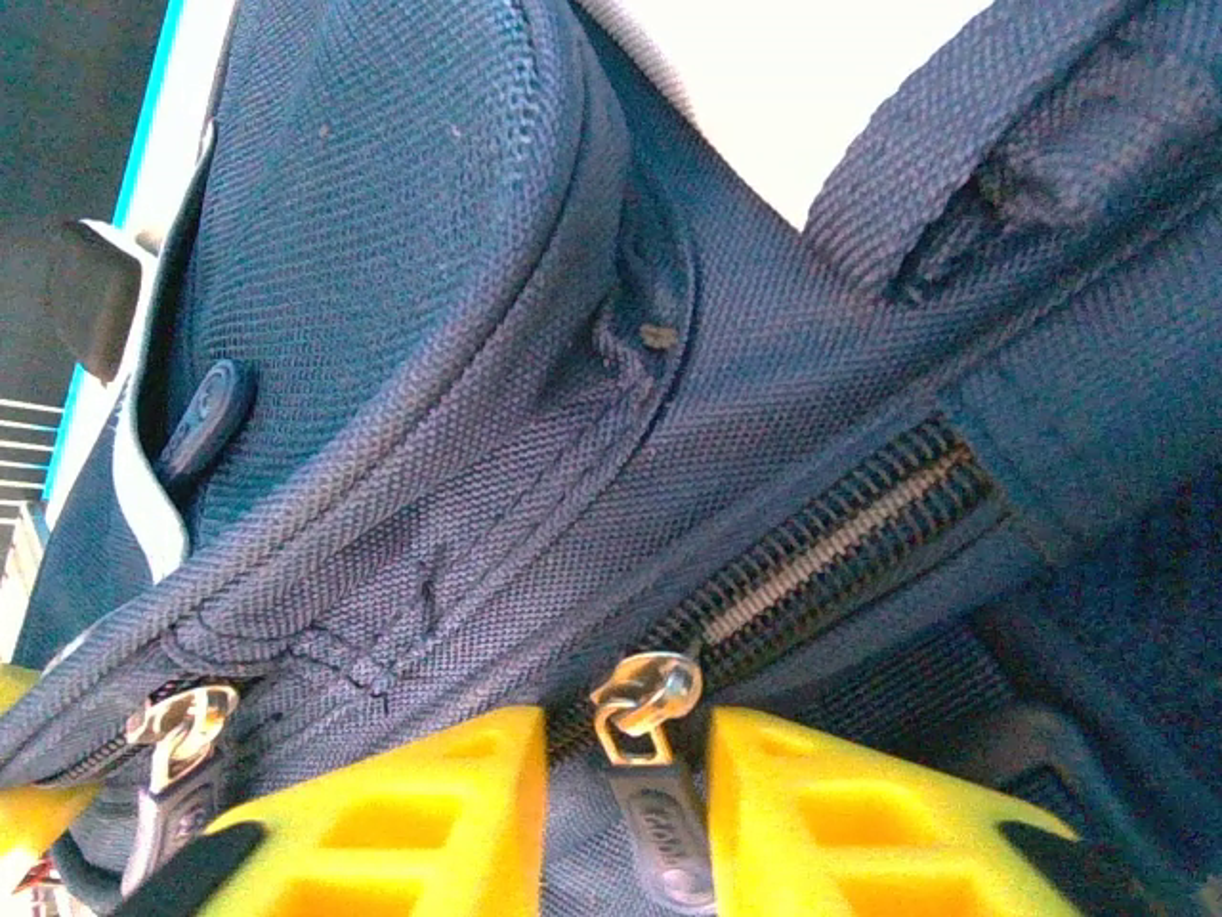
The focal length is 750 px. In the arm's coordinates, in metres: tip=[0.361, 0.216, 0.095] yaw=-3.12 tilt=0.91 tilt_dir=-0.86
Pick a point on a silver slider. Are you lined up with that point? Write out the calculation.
Silver slider: at (644, 692)
Where the gripper would land if lowered straight down: (625, 743)
Offset right in the image: about 0.007 m
Offset up in the image: about 0.007 m
Image right, in the arm's axes = (cos(yaw), sin(yaw)) = (cos(-3.12), sin(-3.12)) = (-1.000, -0.022)
Image up, in the arm's axes = (-sin(yaw), cos(yaw)) = (0.022, -1.000)
Move = offset right * image right + offset up * image up = 0.007 * (-1.000, -0.022) + 0.007 * (0.022, -1.000) = (-0.007, -0.007) m
New position = tip + move = (0.361, 0.216) + (-0.007, -0.007) = (0.354, 0.209) m
Length of the move = sqrt((-0.007)^2 + (-0.007)^2) = 0.010 m
Lined up (within 0.02 m)? 0.010 < 0.02, so yes
